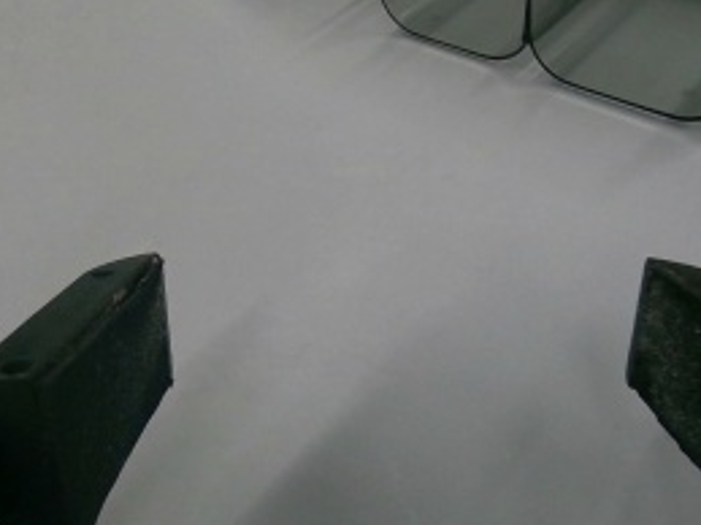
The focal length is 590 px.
Input: Please tell me the depth of the point at column 96, row 6 as seen from the camera. In cm, please.
Output: 25.5 cm
Input: Give the depth of the point at column 456, row 301 relative to the camera. In cm, please.
Output: 13.2 cm
Input: How far does the camera sit from the point at column 326, row 253, in cm?
Output: 14.6 cm
Input: Given the point at column 572, row 217 and the point at column 307, row 117, return the one closer to the camera.
Output: the point at column 572, row 217
Input: How far into the scene is the point at column 355, row 74, counting from the camera, in cm?
Output: 19.2 cm
Input: the depth at the point at column 512, row 161, in cm?
Output: 15.6 cm
